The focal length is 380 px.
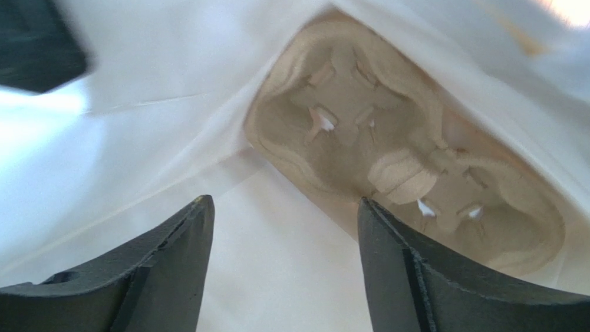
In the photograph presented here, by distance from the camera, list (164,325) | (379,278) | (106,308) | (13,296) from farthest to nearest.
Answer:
(379,278) > (164,325) > (106,308) > (13,296)

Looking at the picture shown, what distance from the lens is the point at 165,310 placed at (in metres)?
0.09

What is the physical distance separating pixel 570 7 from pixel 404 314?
0.853ft

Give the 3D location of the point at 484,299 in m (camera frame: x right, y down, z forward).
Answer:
(0.027, 0.019, 0.056)

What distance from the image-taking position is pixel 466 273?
8.0 cm

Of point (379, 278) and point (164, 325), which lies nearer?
point (164, 325)

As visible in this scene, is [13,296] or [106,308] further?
[106,308]

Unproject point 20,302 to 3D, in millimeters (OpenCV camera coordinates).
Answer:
(-31, 15, 42)

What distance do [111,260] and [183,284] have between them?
0.082 ft

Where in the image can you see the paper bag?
(126,58)

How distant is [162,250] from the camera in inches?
3.58

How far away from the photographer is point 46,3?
0.196ft

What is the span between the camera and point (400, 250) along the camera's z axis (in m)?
0.10

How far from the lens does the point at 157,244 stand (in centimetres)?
9.4

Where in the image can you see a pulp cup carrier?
(348, 120)

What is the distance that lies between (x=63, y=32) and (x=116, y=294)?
0.151 feet

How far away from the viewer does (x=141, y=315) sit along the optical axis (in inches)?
2.97

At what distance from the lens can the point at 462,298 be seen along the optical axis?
0.06 meters
